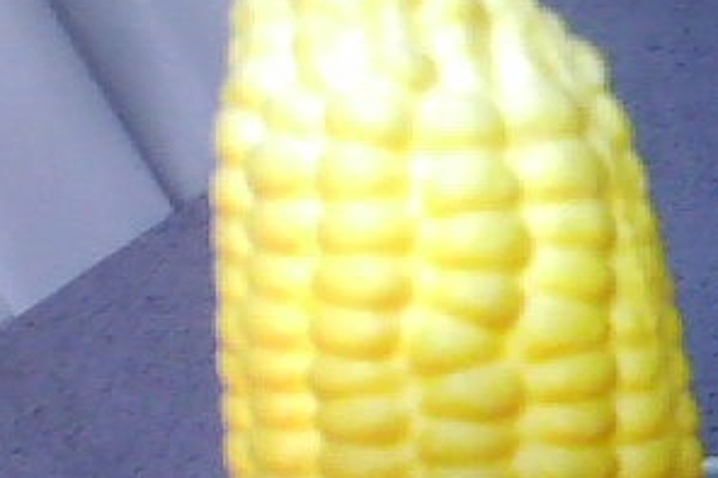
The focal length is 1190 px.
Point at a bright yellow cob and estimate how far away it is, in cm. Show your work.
Position in the image: (462, 416)
Edges: (225, 406), (683, 350)
Size in pixels = √((683 − 225)² + (406 − 350)²) = 461 px
Real size ≈ 3.8 cm
Distance = focal length × real size / size in pixels = 1190 × 3.8 / 461 = 9.8 cm
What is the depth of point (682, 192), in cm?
59.7
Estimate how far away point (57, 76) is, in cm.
56.0
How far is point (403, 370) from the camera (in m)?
0.090
